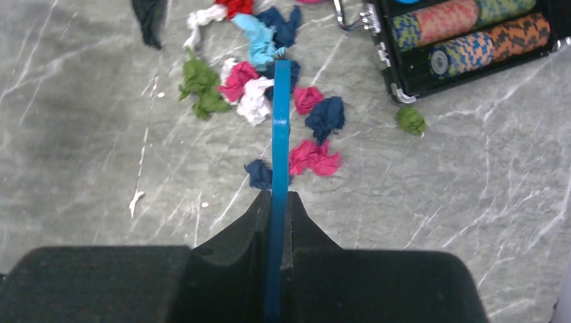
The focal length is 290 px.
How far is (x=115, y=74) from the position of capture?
0.34 metres

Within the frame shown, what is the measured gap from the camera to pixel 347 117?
366 millimetres

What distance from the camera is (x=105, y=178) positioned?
35.1 centimetres

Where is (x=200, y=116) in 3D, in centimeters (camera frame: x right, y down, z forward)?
(-10.5, -5.2, 34.3)

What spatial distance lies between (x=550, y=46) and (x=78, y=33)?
550 mm

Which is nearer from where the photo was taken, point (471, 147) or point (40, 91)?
point (40, 91)

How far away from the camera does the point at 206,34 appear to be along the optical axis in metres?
0.34

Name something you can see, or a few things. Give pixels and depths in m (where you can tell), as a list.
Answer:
- thin blue scraper (279, 114)
- single green scrap (411, 120): 0.358 m

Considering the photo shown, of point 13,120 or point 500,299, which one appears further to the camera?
point 500,299

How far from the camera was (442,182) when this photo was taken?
0.39 metres

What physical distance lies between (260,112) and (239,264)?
0.967ft

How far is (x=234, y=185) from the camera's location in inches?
14.34

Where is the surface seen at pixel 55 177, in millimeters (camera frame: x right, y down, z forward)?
(-282, 21, 347)

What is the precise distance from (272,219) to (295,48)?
0.29m

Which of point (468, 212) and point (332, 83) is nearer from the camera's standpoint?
point (332, 83)

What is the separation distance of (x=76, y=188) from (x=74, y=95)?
111 millimetres

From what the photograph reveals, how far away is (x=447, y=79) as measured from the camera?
341mm

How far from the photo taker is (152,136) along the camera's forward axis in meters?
0.35
